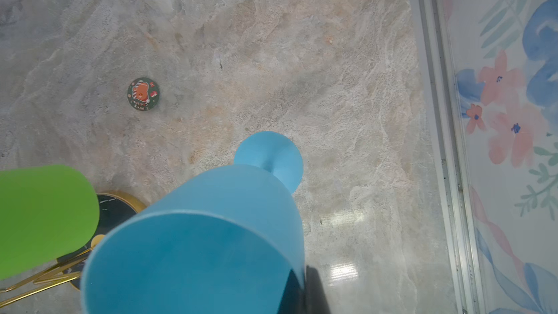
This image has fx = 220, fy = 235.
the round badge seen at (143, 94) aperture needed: 5 cm
